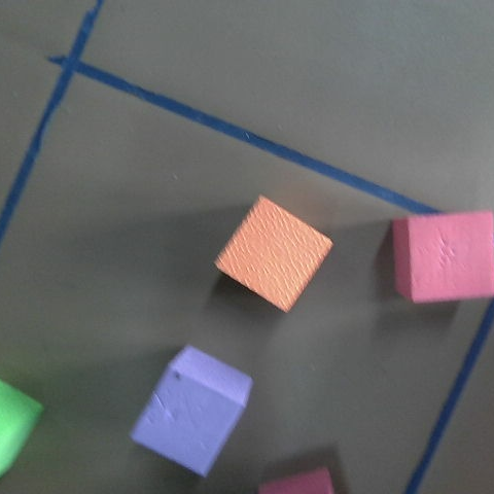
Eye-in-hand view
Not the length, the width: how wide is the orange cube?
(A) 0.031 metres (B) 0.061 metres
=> (B)
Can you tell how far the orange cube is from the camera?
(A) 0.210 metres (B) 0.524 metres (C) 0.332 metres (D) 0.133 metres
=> (C)
